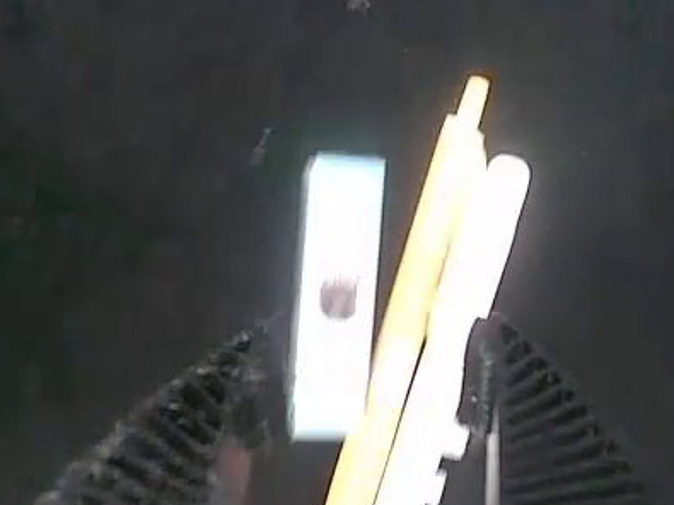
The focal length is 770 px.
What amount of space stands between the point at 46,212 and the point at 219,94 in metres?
0.047

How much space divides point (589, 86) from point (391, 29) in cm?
5.2

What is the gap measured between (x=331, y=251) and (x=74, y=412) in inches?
2.81

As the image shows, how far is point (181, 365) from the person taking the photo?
184 mm

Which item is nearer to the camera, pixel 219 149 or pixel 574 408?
pixel 574 408

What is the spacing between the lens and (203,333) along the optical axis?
184 mm

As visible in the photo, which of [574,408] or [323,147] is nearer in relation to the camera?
[574,408]

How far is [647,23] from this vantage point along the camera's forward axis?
0.629 ft

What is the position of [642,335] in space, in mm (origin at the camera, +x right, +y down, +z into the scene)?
(78, 21, 198)

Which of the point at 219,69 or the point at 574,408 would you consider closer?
the point at 574,408

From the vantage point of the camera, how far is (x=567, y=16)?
0.189 meters

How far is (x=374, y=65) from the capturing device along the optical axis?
18.4 cm

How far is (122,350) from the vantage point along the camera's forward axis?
0.182 metres

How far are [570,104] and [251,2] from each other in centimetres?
8.1

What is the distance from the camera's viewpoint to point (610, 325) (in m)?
0.197

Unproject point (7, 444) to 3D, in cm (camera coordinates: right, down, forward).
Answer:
(-7.6, 4.4, 18.0)

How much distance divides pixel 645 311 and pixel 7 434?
15.8 cm

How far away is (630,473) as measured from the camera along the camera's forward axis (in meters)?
0.095

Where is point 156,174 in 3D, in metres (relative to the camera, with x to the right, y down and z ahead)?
(-0.042, -0.018, 0.180)

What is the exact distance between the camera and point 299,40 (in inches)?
7.13

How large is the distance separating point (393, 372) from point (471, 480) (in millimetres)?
39
